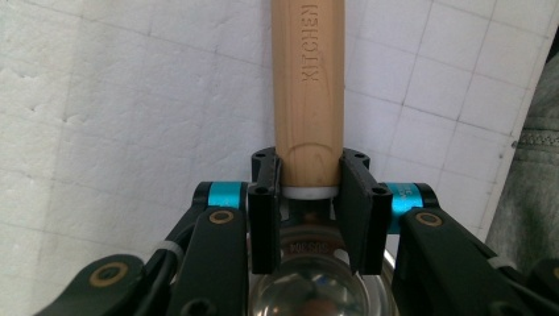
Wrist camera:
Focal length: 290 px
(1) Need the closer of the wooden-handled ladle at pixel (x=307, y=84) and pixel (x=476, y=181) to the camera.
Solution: wooden-handled ladle at pixel (x=307, y=84)
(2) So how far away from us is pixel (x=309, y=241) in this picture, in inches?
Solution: 3.3
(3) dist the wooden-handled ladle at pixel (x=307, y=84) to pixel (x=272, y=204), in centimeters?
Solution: 3.4
